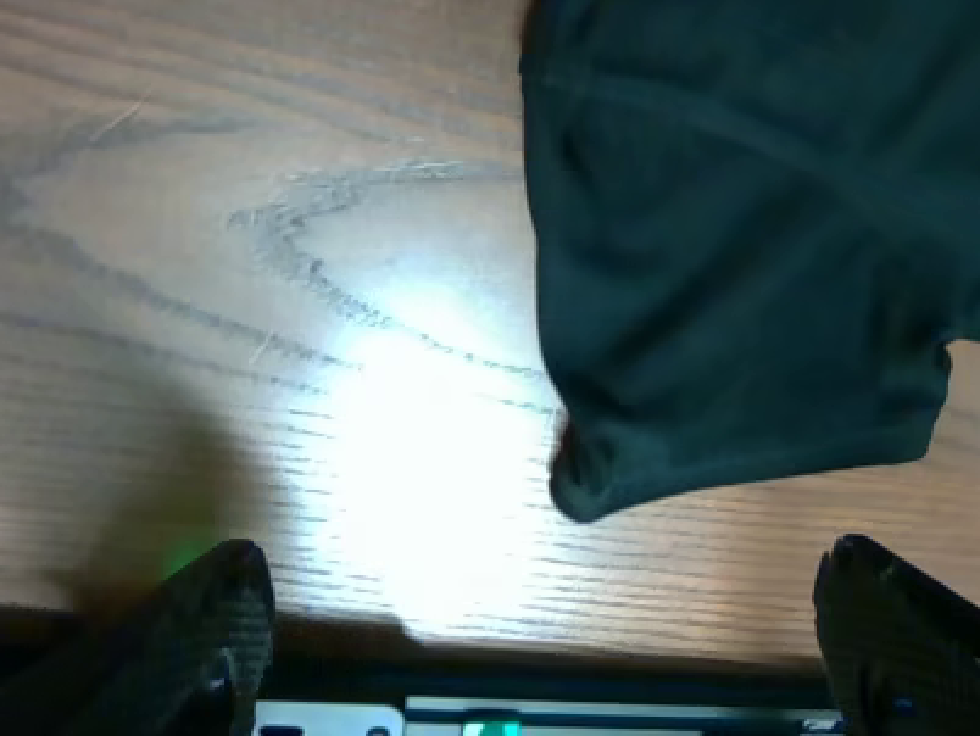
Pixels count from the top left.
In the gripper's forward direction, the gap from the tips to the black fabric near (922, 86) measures 208 millimetres.
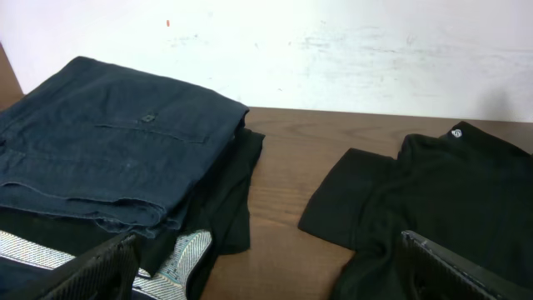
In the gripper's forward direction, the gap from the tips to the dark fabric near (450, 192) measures 243 millimetres.
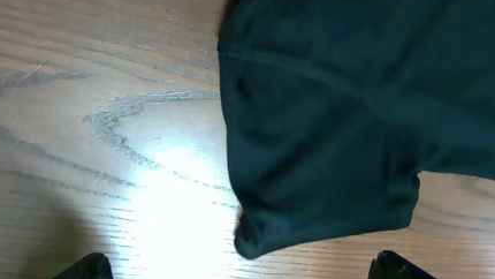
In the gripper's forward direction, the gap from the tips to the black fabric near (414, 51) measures 212 millimetres.
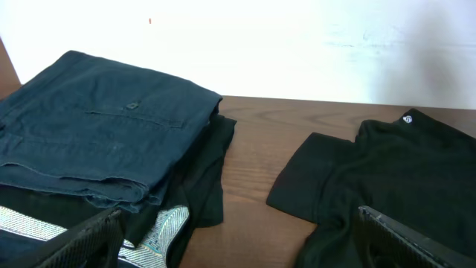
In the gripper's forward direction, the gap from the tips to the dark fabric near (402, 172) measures 244 millimetres.
